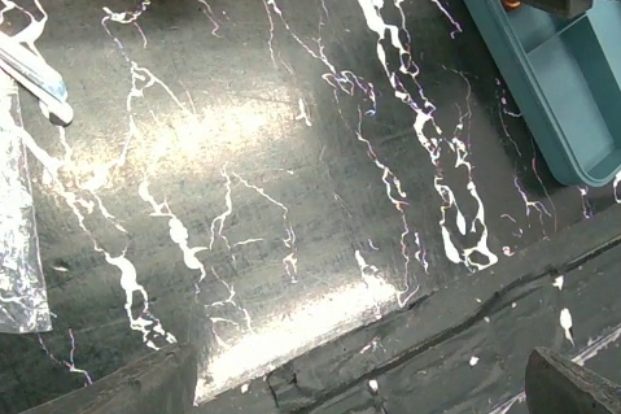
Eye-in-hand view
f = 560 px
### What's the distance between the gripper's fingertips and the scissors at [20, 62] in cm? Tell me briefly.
About 23.4 cm.

